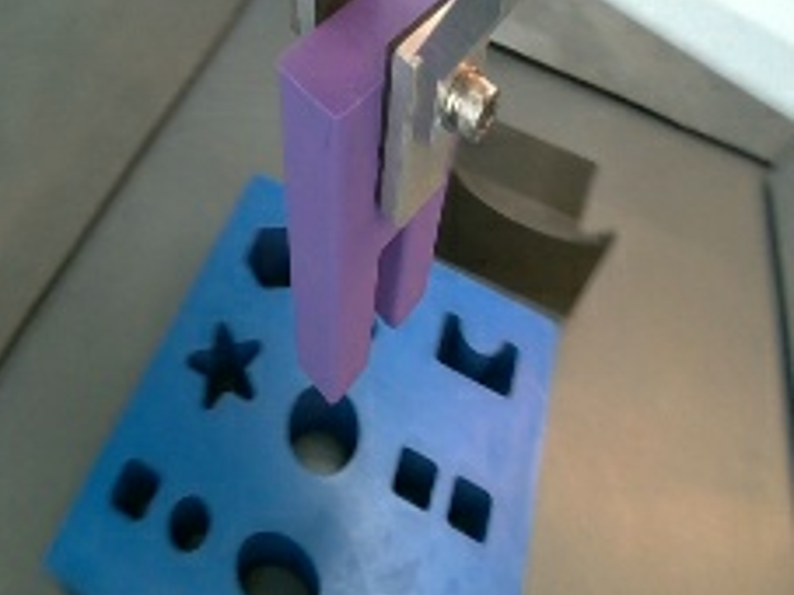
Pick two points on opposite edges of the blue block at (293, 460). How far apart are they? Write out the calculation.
Actual span ≈ 22.5 cm
Opposite edges: (141, 384), (523, 575)
Apparent span = √((523 - 141)² + (575 - 384)²) = 427 px
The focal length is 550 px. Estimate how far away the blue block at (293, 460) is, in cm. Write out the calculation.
Distance from the camera = focal length × actual span / apparent span = 550 × 22.5 / 427 = 29.0 cm
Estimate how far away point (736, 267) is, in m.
0.471
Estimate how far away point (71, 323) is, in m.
0.389
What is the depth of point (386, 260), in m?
0.197
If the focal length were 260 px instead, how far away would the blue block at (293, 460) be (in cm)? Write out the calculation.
Distance from the camera = focal length × actual span / apparent span = 260 × 22.5 / 427 = 13.7 cm
